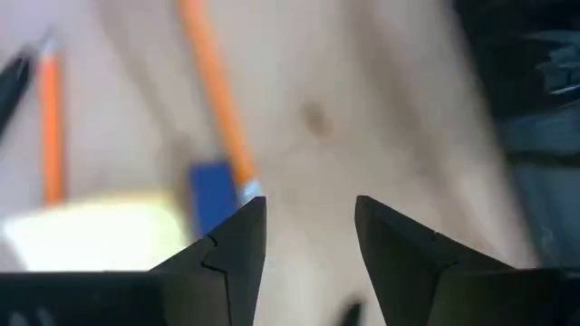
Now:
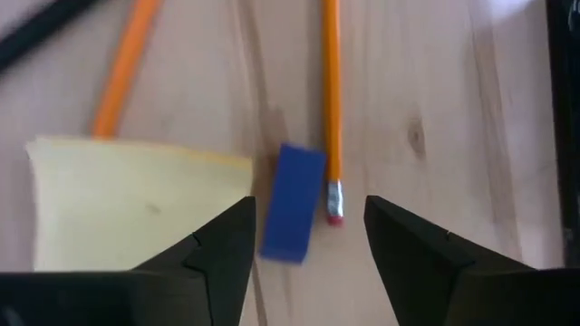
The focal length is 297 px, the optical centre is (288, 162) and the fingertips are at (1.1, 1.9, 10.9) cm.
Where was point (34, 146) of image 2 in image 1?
[5, 225]
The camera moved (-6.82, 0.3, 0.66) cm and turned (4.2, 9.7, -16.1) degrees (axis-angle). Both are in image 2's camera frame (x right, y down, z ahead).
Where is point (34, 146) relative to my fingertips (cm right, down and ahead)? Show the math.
Same point in image 1: (5, 225)
Lens distortion: small
Corrected for the turn = (5, 225) rotated by (-4.2, -9.7, 16.1) degrees = (-126, 156)
Disparity in x = -126 - 34 = -160 px
Pixels from centre = -126 - 288 = -414 px
Depth = (focal length × move right - pixels from centre × move ahead) / disparity = (297 × (-6.82) - (-414) × 0.66) / (-160) = (-2025.54 - (-273.24)) / (-160) = -1752.3 / (-160) = 11.0 cm
Right of the camera ≈ -9.6 cm
Down from the camera ≈ -0.6 cm
Offset = (right, down, depth) - fingertips = (-9.6, -0.6, 11.0) - (1.1, 1.9, 10.9) = (-10.7, -2.5, 0.1) cm
Between the fingers? no
